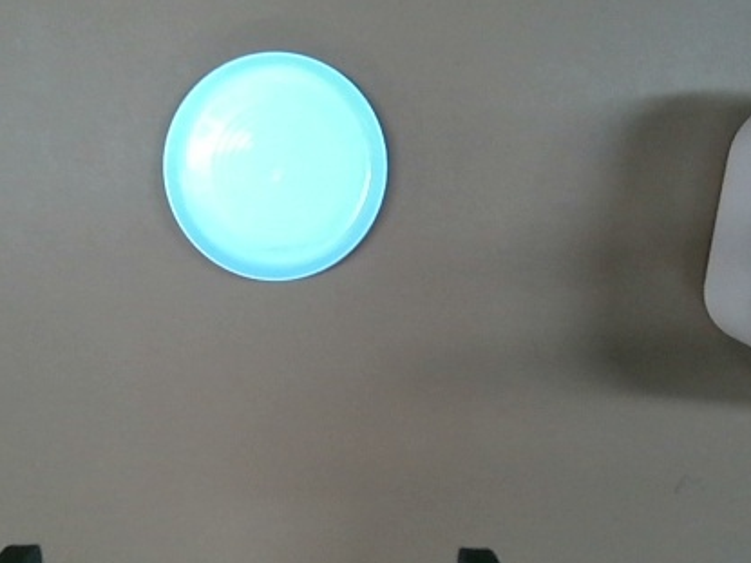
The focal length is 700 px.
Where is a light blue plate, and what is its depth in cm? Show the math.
Location: (274, 156)
Edges: (275, 53), (275, 279)
Span in the image = 279 − 53 = 226 px
Physical span ≈ 18.4 cm
Distance from the camera = focal length × physical span / span in the image = 700 × 18.4 / 226 = 57.0 cm
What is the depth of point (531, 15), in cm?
56.3
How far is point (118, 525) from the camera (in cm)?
67.0
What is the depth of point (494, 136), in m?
0.58
